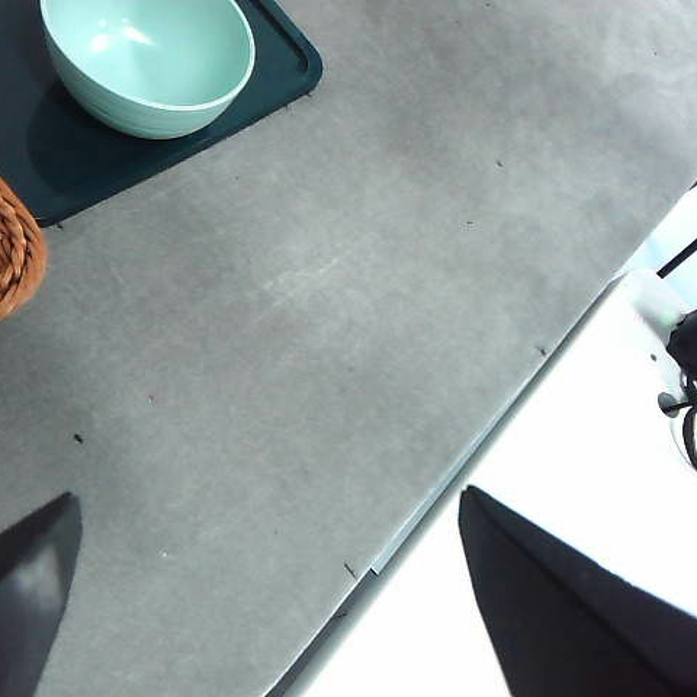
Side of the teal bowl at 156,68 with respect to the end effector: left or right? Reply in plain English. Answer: To grasp the teal bowl at 156,68, the jaws have to slide left.
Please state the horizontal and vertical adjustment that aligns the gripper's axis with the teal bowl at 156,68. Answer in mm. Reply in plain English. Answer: To line the gripper up with the teal bowl at 156,68 in its own frame, it should move 77 mm to the left and 92 mm up.
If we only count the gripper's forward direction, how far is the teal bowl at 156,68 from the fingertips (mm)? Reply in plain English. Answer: In the gripper's forward direction, the gap from the tips to the teal bowl at 156,68 measures 365 mm.
